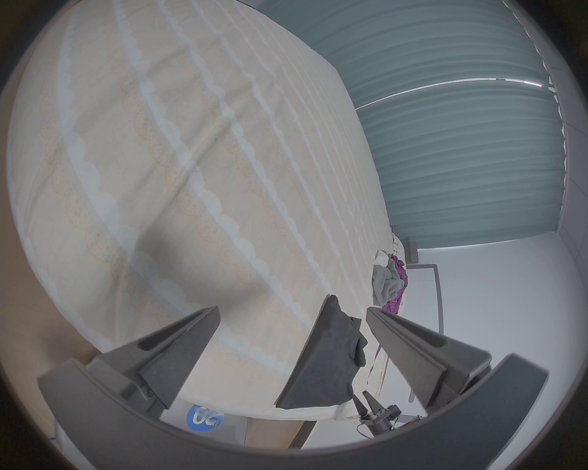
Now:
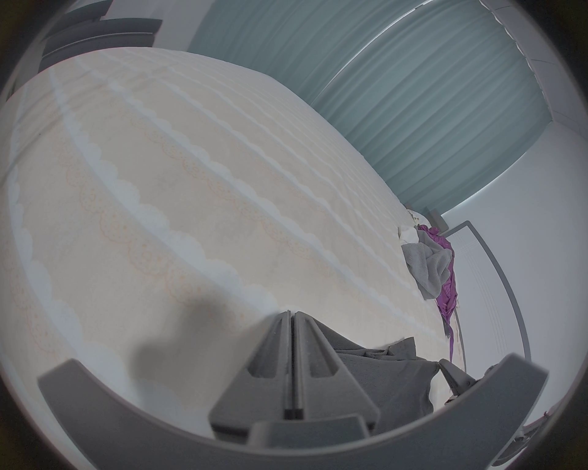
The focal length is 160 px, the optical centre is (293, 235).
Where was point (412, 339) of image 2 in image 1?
[360, 320]
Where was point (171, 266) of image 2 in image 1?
[305, 262]
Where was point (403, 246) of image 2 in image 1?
[375, 266]
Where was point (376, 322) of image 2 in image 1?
[347, 301]
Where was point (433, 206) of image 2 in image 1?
[414, 239]
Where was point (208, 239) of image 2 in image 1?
[314, 252]
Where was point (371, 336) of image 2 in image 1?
[344, 306]
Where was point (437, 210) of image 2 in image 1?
[416, 243]
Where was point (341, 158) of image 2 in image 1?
[363, 188]
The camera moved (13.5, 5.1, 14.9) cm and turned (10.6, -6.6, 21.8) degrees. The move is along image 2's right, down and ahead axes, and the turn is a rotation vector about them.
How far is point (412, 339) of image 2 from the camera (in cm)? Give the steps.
In image 1: (360, 320)
Lens distortion: too large to triangulate
Depth ≈ 17.6 cm
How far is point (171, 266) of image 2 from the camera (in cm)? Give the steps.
In image 1: (305, 262)
Lens distortion: too large to triangulate
Depth ≈ 7.5 cm
